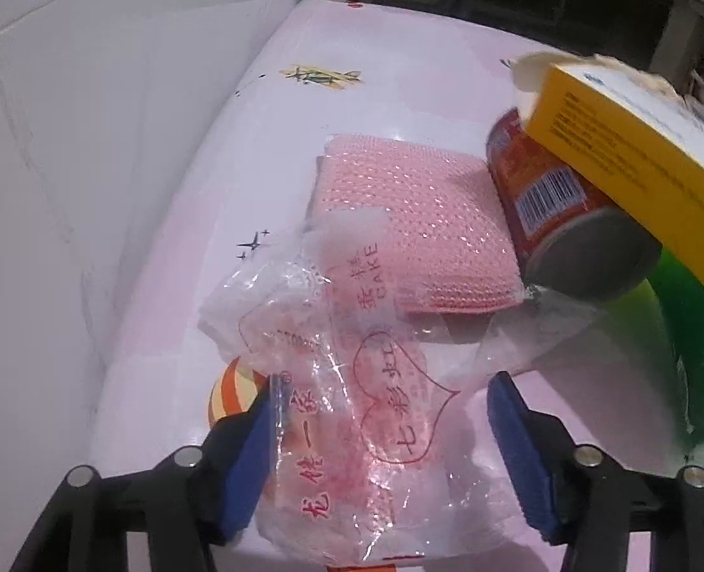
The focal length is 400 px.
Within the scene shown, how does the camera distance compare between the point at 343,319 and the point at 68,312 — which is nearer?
the point at 343,319

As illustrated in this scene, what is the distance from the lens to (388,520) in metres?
0.103

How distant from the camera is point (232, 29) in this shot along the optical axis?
0.300 metres

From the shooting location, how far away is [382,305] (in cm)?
13.1

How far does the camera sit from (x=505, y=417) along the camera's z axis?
95 millimetres

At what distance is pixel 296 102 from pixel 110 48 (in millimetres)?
146

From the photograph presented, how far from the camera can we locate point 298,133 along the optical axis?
0.235 meters

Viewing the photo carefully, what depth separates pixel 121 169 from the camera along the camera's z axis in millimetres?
186

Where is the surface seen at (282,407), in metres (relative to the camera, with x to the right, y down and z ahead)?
(-0.022, 0.037, 0.116)

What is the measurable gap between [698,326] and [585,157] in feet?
0.267

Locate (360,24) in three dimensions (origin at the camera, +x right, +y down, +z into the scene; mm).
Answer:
(3, -314, 400)

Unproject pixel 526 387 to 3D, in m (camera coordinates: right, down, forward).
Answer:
(0.067, 0.040, 0.139)

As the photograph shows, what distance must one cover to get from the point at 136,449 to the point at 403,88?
29.9 centimetres

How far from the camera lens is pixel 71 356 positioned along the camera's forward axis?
0.152 metres

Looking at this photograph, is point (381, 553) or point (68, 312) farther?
point (68, 312)

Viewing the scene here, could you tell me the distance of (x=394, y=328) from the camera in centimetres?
12.9

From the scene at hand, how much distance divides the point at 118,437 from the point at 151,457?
0.017m

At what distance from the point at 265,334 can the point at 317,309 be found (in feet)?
0.068

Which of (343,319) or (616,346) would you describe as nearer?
(343,319)

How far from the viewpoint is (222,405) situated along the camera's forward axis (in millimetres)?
128

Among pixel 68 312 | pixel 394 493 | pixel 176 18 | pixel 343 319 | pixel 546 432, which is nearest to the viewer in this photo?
pixel 546 432

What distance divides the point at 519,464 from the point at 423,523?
42mm

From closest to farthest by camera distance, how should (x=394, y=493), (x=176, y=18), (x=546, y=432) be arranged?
(x=546, y=432) → (x=394, y=493) → (x=176, y=18)
